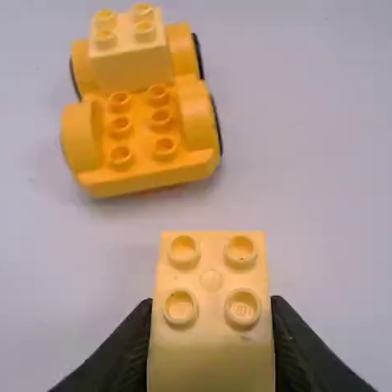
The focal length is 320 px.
Can you estimate how far the pale yellow block at (129, 53) is from the spot at (317, 75)?
~4.0 inches
How far is the spot at (288, 342) located from the spot at (288, 252)?
~2.0 inches
how much further back is the pale yellow block at (129, 53) compared to the spot at (288, 342)
~2.4 inches
i need the depth for the spot at (288, 252)
~4.5 inches
Which one is farther, camera-wise: the spot at (252, 49) or the spot at (341, 348)?
The spot at (252, 49)
Depth of the spot at (221, 28) minus depth of the spot at (317, 75)?
~1.4 inches
